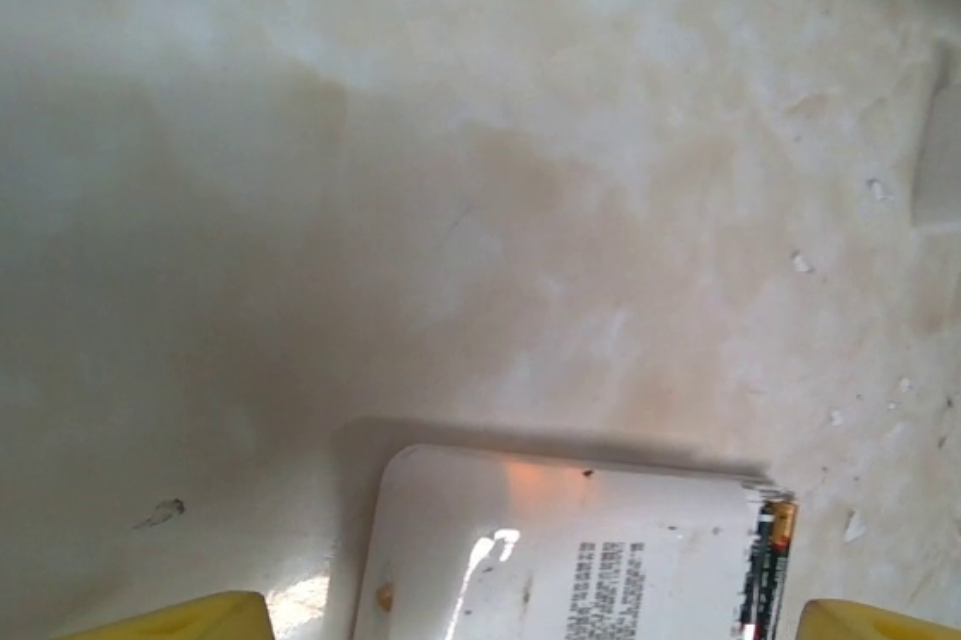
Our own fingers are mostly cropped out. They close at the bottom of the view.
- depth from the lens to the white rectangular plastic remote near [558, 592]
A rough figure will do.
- around 13 centimeters
